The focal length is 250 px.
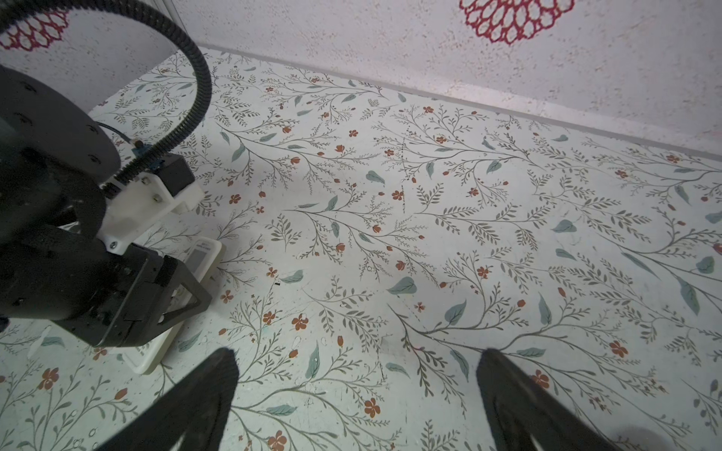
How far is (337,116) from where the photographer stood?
1.498ft

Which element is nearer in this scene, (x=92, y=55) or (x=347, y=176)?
(x=347, y=176)

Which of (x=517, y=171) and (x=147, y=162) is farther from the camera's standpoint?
(x=517, y=171)

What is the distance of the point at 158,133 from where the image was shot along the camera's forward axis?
0.448 m

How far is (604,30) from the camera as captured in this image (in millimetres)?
362

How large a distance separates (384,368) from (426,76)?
49.0 centimetres

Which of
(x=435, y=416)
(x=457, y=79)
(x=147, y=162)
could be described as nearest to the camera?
(x=147, y=162)

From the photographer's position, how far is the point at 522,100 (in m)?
0.465

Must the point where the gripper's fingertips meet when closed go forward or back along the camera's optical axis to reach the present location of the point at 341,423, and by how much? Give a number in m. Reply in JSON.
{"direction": "forward", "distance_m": 0.135}

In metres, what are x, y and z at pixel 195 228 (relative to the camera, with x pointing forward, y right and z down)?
(0.343, -0.221, 0.011)

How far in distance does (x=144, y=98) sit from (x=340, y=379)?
61.6 cm

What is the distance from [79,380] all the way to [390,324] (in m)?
0.320

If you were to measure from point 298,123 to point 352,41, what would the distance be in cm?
20.9

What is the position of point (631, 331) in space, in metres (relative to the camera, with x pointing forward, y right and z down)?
(0.261, 0.283, 0.109)

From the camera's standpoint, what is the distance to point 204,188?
379 millimetres

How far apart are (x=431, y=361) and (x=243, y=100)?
518 millimetres

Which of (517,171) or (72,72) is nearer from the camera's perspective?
(517,171)

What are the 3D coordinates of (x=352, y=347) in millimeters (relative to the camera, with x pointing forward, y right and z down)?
(262, -6, 124)

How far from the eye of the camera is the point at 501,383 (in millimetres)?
81

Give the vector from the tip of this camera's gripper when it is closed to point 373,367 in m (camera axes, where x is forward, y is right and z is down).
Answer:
(0.158, 0.016, 0.088)

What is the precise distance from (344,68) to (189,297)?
0.505 meters

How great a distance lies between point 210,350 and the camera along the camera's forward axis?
26.5cm

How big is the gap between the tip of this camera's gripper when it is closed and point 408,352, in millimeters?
188

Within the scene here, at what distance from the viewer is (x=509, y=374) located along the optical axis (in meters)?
0.078

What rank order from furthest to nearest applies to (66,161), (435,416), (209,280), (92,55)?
(92,55) → (209,280) → (435,416) → (66,161)

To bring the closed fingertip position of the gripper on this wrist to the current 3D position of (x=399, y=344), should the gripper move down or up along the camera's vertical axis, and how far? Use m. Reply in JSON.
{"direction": "down", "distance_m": 0.071}

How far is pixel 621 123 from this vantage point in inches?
16.80
